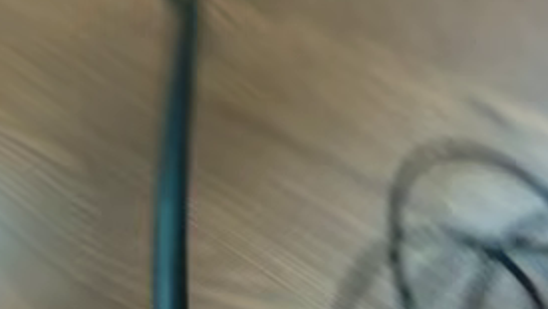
1. Is the spot at (146,26) nearer to the camera than the spot at (379,66), or the other way round?
the spot at (379,66)
2. How far into the scene is the spot at (337,114), counting from the camera? Roughly is fine.
420 millimeters
3. So how far away from us is the spot at (222,176) in this picture? Roughly is fine.
446 millimeters
4. For this image, determine the depth of the spot at (246,22). Roughly is fine.
458 millimeters
5. need distance the spot at (246,22) to the spot at (337,114)
Roughly is fine.
98 millimeters
6. From the camera, how far is the spot at (216,258)? Roughly is fine.
439 millimeters
